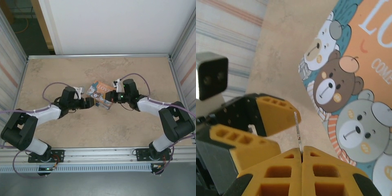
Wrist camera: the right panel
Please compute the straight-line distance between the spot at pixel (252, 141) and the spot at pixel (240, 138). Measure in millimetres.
approximately 11 mm

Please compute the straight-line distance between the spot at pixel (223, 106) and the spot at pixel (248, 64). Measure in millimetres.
approximately 528 mm

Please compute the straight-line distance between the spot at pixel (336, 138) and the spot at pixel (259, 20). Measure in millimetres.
approximately 667 mm

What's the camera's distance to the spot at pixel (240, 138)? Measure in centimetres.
approximately 14.0 cm

